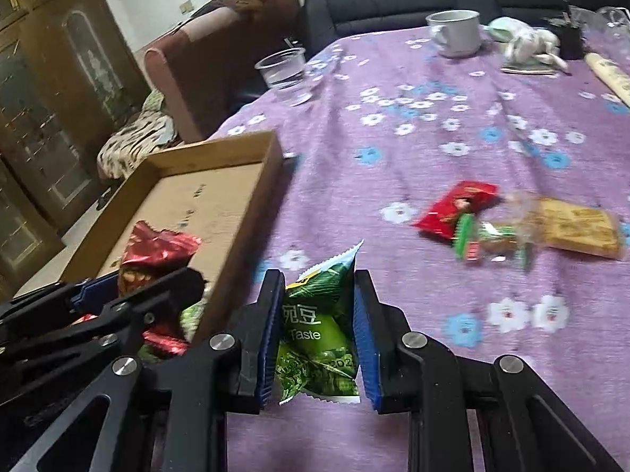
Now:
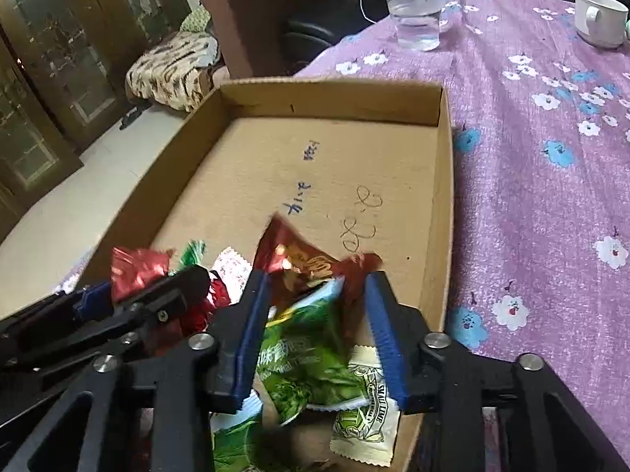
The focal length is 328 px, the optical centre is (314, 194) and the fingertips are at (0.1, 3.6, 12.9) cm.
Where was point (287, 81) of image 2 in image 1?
[185, 148]
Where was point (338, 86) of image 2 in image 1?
[214, 146]
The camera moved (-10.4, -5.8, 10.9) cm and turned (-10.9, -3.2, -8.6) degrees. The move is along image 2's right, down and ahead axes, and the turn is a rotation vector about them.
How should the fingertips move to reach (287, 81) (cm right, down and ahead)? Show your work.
Match in image 1: (185, 148)
Lens distortion: too large to triangulate
Depth by eye ~ 26.5 cm
Right of the camera ~ -2.3 cm
Down from the camera ~ -9.6 cm
From the fingertips = (right, down, depth) - fingertips = (-2.3, -9.6, 26.5) - (0.1, 3.6, 12.9) = (-2.4, -13.2, 13.6) cm
Is that point where the fingertips would close? no
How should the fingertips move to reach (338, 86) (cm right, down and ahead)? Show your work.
Match in image 1: (214, 146)
Lens distortion: too large to triangulate
Depth by eye ~ 25.2 cm
Right of the camera ~ 1.9 cm
Down from the camera ~ -8.7 cm
From the fingertips = (right, down, depth) - fingertips = (1.9, -8.7, 25.2) - (0.1, 3.6, 12.9) = (1.8, -12.3, 12.3) cm
Is that point where the fingertips would close? no
